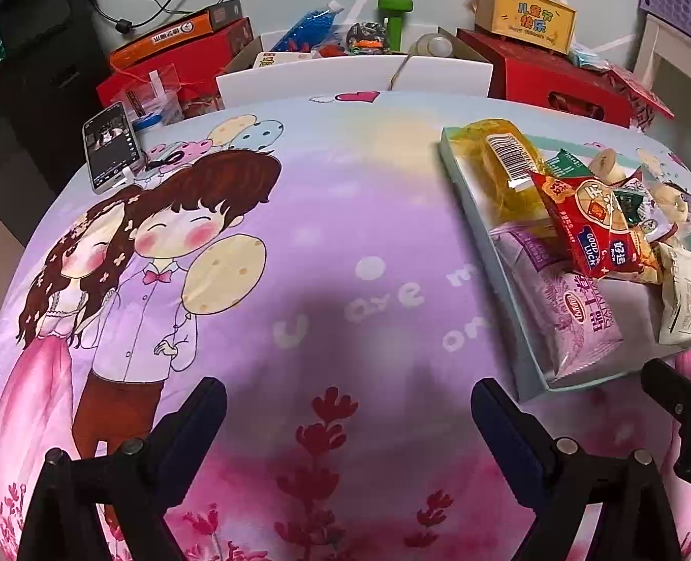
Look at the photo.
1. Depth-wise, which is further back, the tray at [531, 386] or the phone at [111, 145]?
the phone
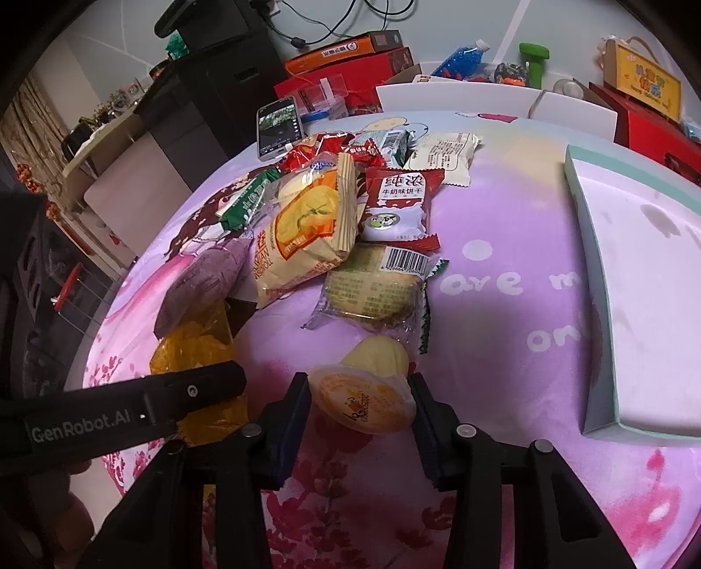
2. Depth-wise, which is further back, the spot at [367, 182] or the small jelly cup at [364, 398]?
the spot at [367, 182]
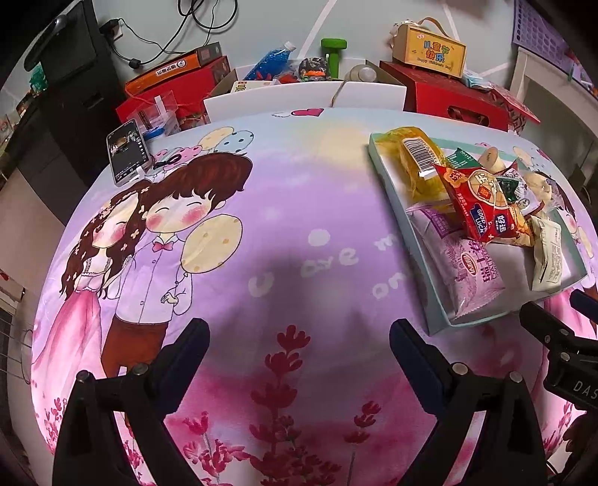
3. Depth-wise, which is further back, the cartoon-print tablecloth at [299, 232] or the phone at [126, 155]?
the phone
